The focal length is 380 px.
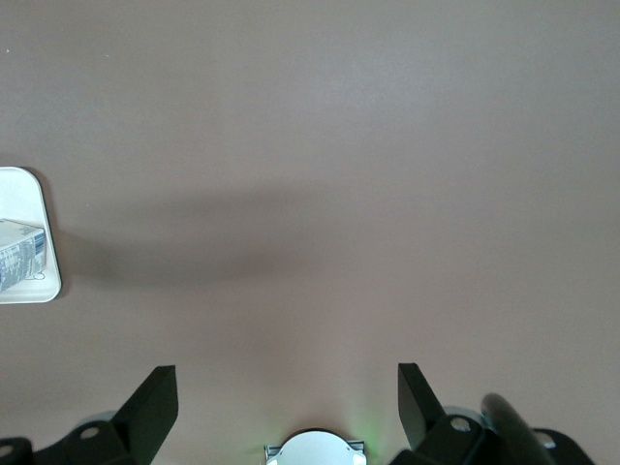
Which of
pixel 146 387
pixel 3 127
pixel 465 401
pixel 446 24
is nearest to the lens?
pixel 146 387

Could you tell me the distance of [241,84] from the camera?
528 mm

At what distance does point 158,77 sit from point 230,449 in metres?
0.657

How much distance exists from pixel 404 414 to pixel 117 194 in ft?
1.837

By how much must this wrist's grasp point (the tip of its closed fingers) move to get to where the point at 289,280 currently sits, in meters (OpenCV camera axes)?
(-0.027, 0.015, 0.444)

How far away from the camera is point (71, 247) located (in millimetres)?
594

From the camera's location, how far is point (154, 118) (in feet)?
1.772

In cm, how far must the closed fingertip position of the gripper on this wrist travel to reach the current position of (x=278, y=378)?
53.3

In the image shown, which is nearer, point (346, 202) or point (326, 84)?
point (326, 84)

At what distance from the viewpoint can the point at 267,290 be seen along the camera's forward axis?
2.008 feet

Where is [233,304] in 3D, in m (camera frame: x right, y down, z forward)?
(-0.130, 0.117, 0.619)

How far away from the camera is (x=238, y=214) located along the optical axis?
578 millimetres

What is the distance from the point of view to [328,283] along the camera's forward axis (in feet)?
1.997

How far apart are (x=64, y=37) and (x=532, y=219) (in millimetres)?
731

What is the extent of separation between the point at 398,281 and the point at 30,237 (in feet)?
1.842

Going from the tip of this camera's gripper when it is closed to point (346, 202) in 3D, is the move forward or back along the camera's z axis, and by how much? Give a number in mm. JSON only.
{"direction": "forward", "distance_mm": 409}

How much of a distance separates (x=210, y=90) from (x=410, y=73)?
282mm

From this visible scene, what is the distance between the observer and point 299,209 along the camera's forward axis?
1.890ft

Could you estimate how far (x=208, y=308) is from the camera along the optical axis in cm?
62.2

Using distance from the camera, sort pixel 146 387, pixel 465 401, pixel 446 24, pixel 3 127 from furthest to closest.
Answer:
pixel 465 401 > pixel 3 127 > pixel 446 24 > pixel 146 387

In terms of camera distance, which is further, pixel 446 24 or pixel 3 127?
pixel 3 127

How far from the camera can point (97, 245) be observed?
593 millimetres

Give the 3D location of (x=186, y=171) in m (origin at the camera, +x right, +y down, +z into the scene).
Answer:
(-0.189, -0.093, 0.561)

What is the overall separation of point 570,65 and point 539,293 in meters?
0.346

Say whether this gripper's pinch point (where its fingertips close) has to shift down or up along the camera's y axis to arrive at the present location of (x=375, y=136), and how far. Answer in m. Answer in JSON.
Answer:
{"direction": "up", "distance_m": 0.203}

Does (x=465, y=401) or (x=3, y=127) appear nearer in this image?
(x=3, y=127)

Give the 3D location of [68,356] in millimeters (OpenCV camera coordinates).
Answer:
(-426, 215, 648)
